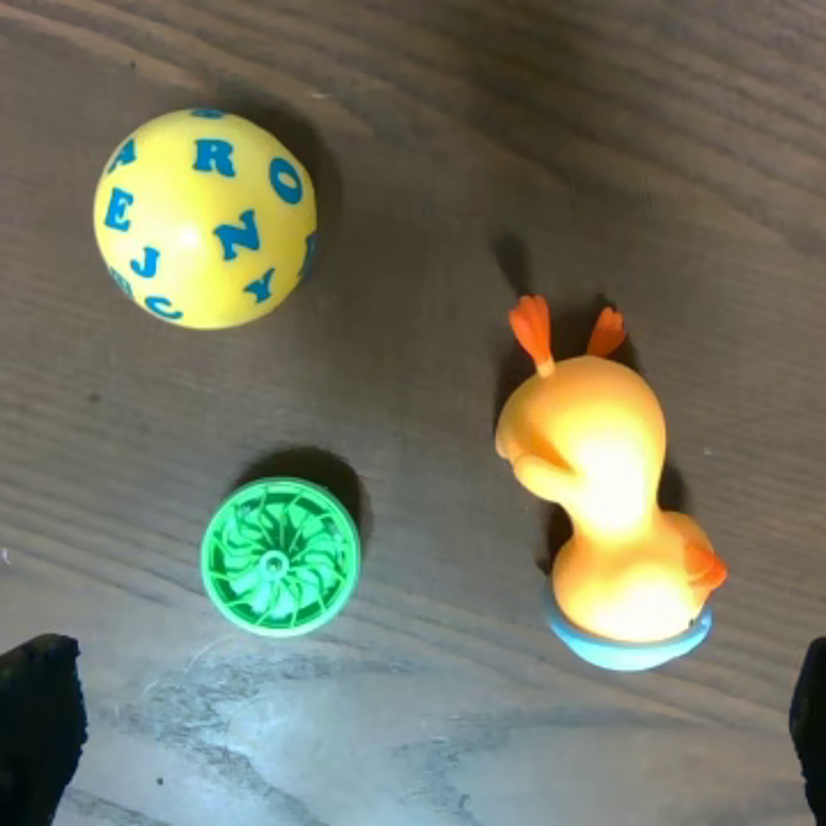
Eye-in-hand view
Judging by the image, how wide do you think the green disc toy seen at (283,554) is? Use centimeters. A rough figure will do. I'd estimate 5 cm.
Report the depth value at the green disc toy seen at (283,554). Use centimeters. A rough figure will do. About 24 cm.
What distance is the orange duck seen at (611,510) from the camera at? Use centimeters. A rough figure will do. Somewhere near 23 cm.
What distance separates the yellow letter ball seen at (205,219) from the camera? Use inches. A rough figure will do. About 8 in from the camera.
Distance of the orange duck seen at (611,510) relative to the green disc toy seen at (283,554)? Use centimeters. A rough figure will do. I'd say 10 cm.
